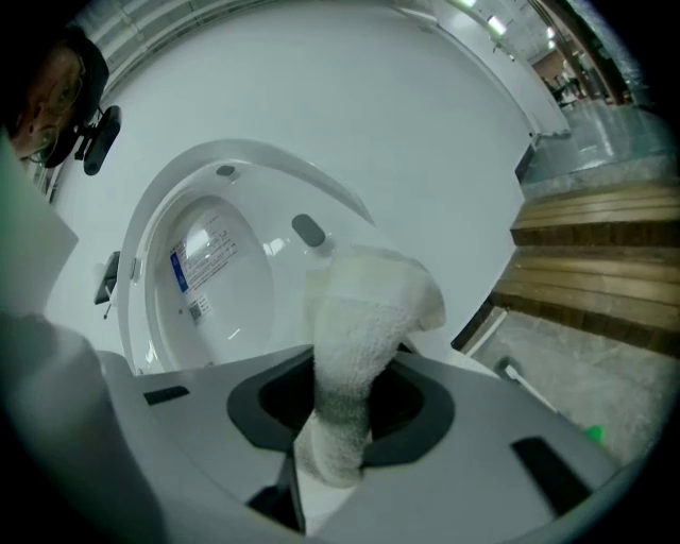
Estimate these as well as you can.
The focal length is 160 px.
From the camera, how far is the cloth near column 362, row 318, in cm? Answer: The camera is 8.1 cm from the cloth near column 362, row 318.
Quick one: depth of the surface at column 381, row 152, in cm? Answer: Roughly 43.6 cm.
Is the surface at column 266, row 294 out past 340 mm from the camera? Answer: No.
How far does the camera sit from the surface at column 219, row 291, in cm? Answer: The camera is 21.0 cm from the surface at column 219, row 291.
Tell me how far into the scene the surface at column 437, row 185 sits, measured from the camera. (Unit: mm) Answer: Close to 480 mm.
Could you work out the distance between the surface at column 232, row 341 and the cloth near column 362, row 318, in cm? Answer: The distance is about 22.6 cm.
